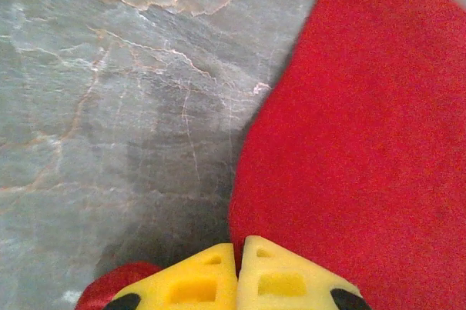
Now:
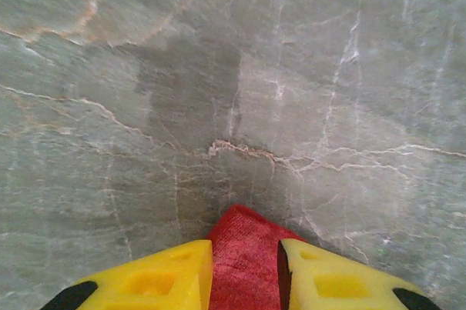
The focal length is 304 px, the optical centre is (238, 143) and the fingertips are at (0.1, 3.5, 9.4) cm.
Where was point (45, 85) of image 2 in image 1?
[149, 39]
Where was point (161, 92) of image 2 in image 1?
[224, 47]
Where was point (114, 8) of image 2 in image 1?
out of view
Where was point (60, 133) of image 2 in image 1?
[156, 73]
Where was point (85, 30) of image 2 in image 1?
[178, 4]
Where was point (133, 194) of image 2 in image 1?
[201, 119]
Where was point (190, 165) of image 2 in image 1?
[241, 100]
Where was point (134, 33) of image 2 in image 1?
[208, 7]
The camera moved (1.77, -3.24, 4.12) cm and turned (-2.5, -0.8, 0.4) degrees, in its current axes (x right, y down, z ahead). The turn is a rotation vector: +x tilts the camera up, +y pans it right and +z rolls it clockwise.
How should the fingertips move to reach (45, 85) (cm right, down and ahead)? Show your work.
In image 1: (149, 39)
Lens distortion: small
With the camera's turn undone = (149, 39) rotated by (2.5, 0.8, -0.4) degrees = (151, 25)
Disparity in x = 151 − 45 = 106 px
Pixels from centre = 151 − 238 = -87 px
Depth = (focal length × move right − pixels from centre × move ahead) / disparity = (304 × 1.77 − (-87) × 4.12) / 106 = (538.08 − (-358.44)) / 106 = 896.52 / 106 = 8.5 cm
Right of the camera = (x − centre x) × depth / focal length = (45 − 238) × 8.5 / 304 = -5.4 cm
Down from the camera = (y − centre y) × depth / focal length = (85 − 143) × 8.5 / 304 = -1.6 cm
Offset = (right, down, depth) − fingertips = (-5.4, -1.6, 8.5) − (0.1, 3.5, 9.4) = (-5.5, -5.1, -0.9) cm
Is that point where the fingertips would close? no
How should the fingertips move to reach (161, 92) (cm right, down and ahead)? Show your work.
In image 1: (224, 47)
Lens distortion: small
With the camera's turn undone = (224, 47) rotated by (2.5, 0.8, -0.4) degrees = (227, 32)
Disparity in x = 227 − 161 = 66 px
Pixels from centre = 227 − 238 = -11 px
Depth = (focal length × move right − pixels from centre × move ahead) / disparity = (304 × 1.77 − (-11) × 4.12) / 66 = (538.08 − (-45.32)) / 66 = 583.4 / 66 = 8.8 cm
Right of the camera = (x − centre x) × depth / focal length = (161 − 238) × 8.8 / 304 = -2.2 cm
Down from the camera = (y − centre y) × depth / focal length = (92 − 143) × 8.8 / 304 = -1.5 cm
Offset = (right, down, depth) − fingertips = (-2.2, -1.5, 8.8) − (0.1, 3.5, 9.4) = (-2.3, -5.0, -0.6) cm
Is that point where the fingertips would close? no
